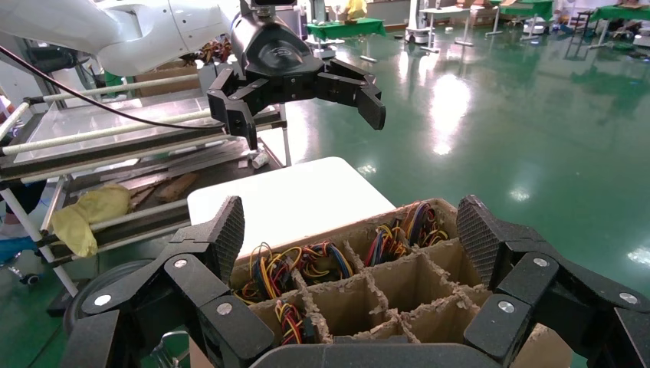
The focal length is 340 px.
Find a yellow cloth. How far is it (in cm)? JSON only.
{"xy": [87, 211], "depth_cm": 150.9}
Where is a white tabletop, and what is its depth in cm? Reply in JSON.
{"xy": [291, 199], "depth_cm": 109.0}
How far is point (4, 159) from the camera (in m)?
1.238
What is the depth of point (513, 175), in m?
2.305
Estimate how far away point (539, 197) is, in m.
2.088
